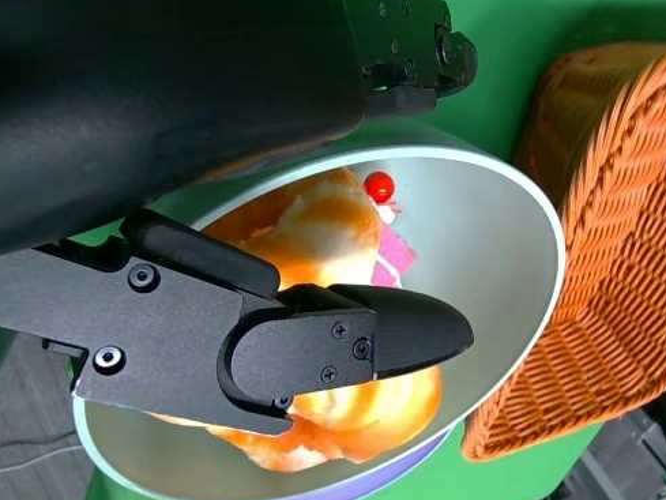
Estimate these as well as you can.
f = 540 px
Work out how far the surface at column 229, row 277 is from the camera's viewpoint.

I'd say 115 millimeters.

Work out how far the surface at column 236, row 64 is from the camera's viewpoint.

I'd say 82 millimeters.

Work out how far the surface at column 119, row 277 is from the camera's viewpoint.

I'd say 98 millimeters.

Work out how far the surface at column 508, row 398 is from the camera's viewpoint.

I'd say 373 millimeters.

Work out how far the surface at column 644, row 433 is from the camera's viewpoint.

I'd say 916 millimeters.

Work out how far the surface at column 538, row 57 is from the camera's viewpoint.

I'd say 259 millimeters.

